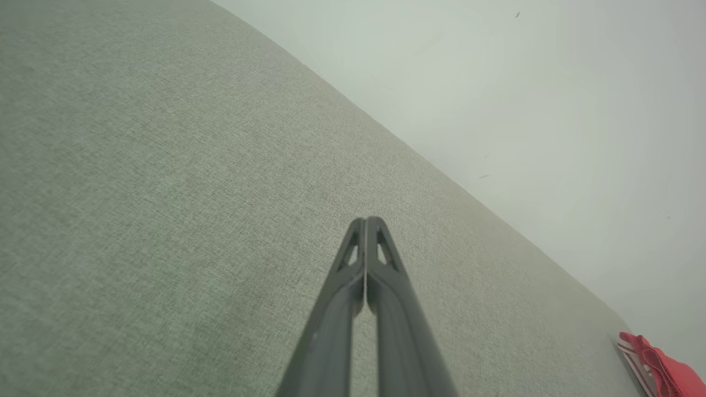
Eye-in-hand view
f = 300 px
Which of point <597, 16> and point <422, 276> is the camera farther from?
point <597, 16>

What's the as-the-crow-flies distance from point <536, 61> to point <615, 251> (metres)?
roughly 0.521 meters

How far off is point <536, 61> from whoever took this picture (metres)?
roughly 0.524 meters

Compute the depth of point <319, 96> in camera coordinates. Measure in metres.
roughly 0.380 meters

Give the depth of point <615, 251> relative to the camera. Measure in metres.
roughly 0.684 meters

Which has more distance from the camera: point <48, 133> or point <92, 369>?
point <48, 133>

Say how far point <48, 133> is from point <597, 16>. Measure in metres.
roughly 0.703 meters

